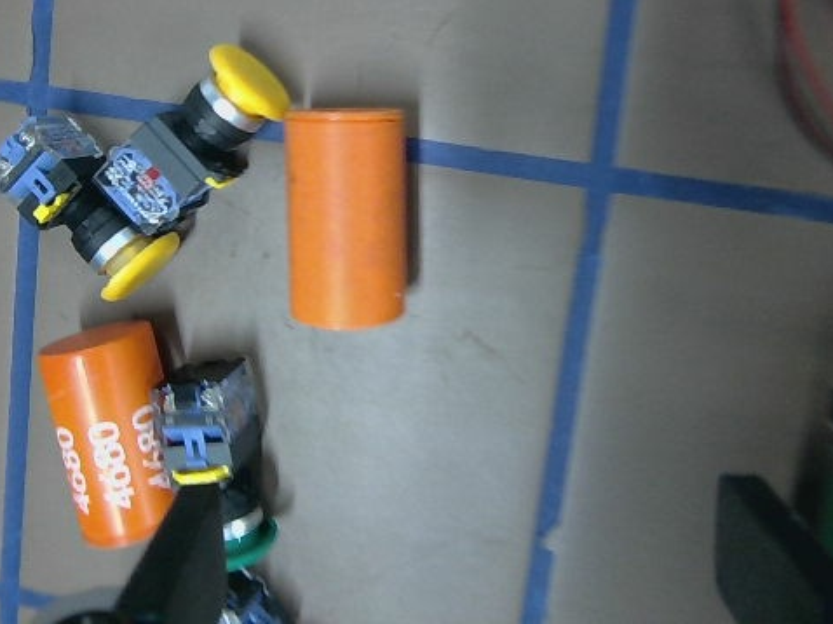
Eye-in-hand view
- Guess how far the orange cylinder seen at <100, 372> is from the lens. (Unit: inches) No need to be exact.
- I'd estimate 13 inches.
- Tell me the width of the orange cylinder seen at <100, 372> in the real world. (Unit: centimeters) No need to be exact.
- About 4 centimeters, judging by the image.
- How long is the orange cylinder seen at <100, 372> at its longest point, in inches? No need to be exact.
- My estimate is 3 inches.
